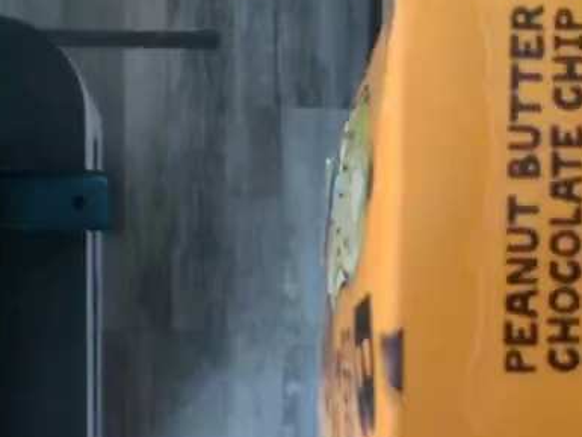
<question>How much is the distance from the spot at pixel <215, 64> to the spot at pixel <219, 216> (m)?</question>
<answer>0.168 meters</answer>
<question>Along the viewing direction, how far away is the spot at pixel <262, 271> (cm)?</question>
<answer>100.5 centimeters</answer>
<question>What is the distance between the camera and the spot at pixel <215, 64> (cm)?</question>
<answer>102.2 centimeters</answer>
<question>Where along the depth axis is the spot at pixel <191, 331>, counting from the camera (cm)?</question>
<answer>99.2 centimeters</answer>
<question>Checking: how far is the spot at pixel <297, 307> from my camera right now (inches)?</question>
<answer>39.6 inches</answer>
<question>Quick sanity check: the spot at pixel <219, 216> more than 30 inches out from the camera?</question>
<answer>yes</answer>
